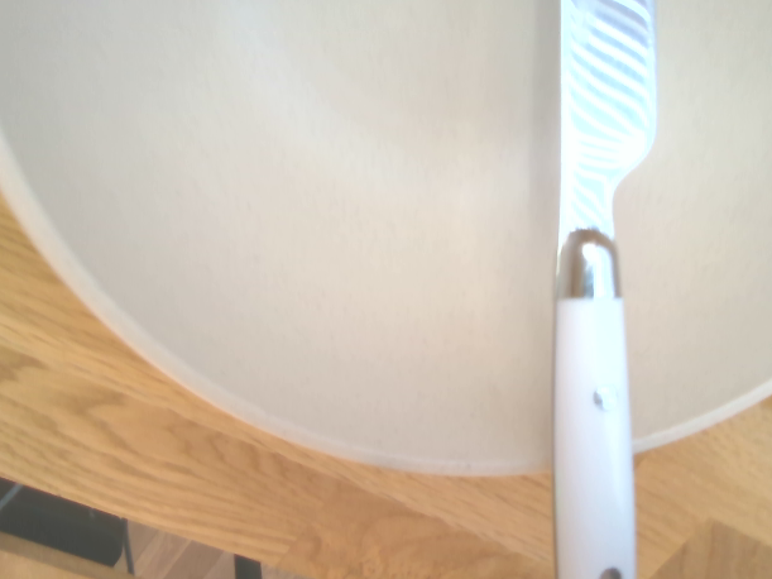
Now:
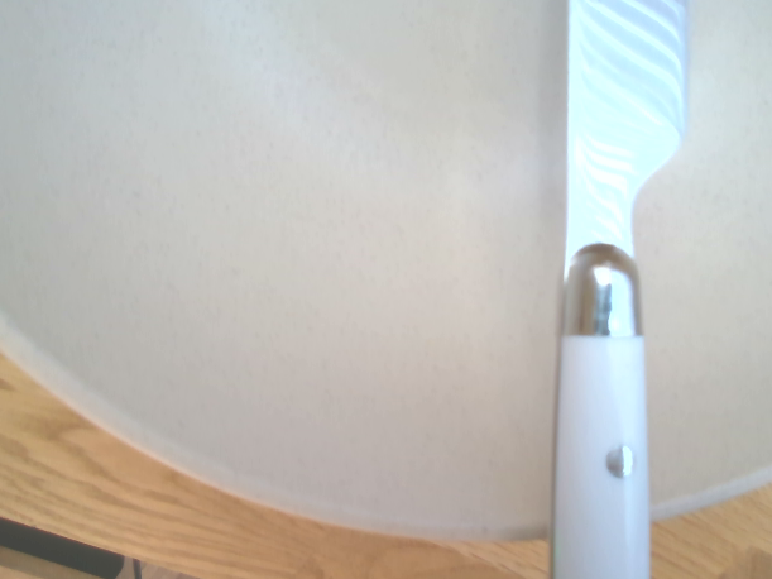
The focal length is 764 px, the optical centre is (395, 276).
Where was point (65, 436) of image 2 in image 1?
[91, 412]
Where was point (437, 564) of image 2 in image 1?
[424, 532]
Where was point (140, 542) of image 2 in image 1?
[155, 511]
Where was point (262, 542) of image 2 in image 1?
[265, 511]
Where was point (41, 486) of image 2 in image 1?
[67, 457]
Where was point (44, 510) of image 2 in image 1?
[69, 479]
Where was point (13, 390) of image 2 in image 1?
[46, 368]
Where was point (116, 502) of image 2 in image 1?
[135, 472]
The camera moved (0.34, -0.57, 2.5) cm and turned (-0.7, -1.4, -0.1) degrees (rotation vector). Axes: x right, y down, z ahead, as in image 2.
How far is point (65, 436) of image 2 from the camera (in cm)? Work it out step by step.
Same point in image 1: (91, 412)
Lens distortion: small
With the camera's turn undone = (91, 412) rotated by (0.7, 1.4, 0.1) degrees = (113, 401)
Disparity in x = 113 - 65 = 48 px
Pixels from centre = 113 - 395 = -282 px
Depth = (focal length × move right - pixels from centre × move ahead) / disparity = (764 × 0.34 - (-282) × 2.5) / 48 = (259.76 - (-705)) / 48 = 964.76 / 48 = 20.1 cm
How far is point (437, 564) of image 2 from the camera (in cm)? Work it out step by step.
Same point in image 1: (424, 532)
Lens distortion: small
With the camera's turn undone = (424, 532) rotated by (0.7, 1.4, 0.1) degrees = (442, 522)
Disparity in y = 522 - 564 = -42 px
Pixels from centre = 522 - 276 = 246 px
Depth = (focal length × move down - pixels from centre × move ahead) / disparity = (764 × (-0.57) - 246 × 2.5) / (-42) = (-435.48 - 615) / (-42) = -1050.48 / (-42) = 25.0 cm
